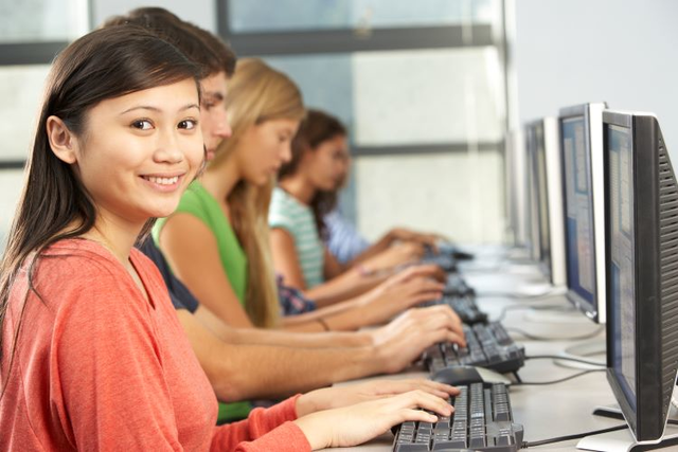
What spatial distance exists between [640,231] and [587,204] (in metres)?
0.57

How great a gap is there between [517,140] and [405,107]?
229 centimetres

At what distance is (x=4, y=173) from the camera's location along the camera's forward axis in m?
5.37

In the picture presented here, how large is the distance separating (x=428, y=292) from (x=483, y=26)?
3.15 m

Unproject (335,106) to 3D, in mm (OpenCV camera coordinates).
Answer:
(-20, -635, 5520)

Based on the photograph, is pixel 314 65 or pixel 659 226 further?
pixel 314 65

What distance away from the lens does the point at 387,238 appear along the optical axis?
13.9 ft

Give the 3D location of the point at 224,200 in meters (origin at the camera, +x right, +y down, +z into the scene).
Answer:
(-0.26, -0.06, 2.33)

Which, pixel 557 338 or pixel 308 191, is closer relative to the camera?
pixel 557 338

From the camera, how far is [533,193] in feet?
8.52

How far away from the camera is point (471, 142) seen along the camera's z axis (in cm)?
543

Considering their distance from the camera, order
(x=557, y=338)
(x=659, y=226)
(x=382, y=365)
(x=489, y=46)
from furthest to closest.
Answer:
(x=489, y=46) > (x=557, y=338) > (x=382, y=365) > (x=659, y=226)

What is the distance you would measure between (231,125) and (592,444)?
1309 mm

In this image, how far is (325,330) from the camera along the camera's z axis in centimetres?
237

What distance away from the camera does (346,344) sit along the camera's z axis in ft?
6.58

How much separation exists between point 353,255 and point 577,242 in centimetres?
269

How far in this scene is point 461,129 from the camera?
214 inches

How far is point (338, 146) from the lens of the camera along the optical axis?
3.96 meters

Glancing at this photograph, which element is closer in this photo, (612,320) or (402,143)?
(612,320)

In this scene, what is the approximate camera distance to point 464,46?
5414mm

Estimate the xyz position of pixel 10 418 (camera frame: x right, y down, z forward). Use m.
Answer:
(-0.36, 0.21, 1.13)

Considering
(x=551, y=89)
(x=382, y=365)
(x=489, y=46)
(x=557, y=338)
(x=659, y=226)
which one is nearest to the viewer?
(x=659, y=226)

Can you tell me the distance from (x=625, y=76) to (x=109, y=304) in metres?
2.24
